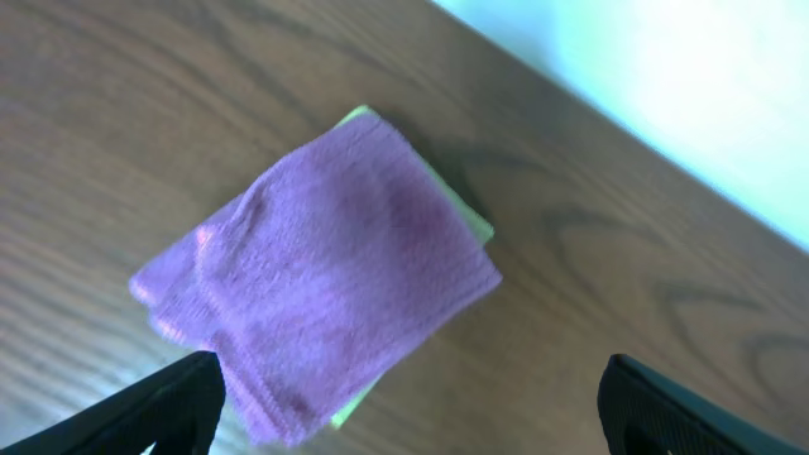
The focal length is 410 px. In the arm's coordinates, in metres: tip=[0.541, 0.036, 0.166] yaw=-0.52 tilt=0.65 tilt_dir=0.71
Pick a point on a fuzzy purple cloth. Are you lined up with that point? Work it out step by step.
Fuzzy purple cloth: pixel (307, 286)
Where the gripper would land, going straight down: (351, 330)
Offset right in the image: about -0.021 m
Offset up in the image: about 0.021 m
Image right, in the arm's axes = (cos(yaw), sin(yaw)) = (cos(-0.52), sin(-0.52)) = (0.868, -0.497)
Image up, in the arm's axes = (-sin(yaw), cos(yaw)) = (0.497, 0.868)
Move = offset right * image right + offset up * image up = -0.021 * (0.868, -0.497) + 0.021 * (0.497, 0.868) = (-0.008, 0.029) m
Goal = tip + move = (0.541, 0.036) + (-0.008, 0.029) = (0.533, 0.065) m
Distance to move = sqrt((-0.008)^2 + 0.029^2) = 0.030 m
Lined up (within 0.02 m)? 0.030 >= 0.02, so no
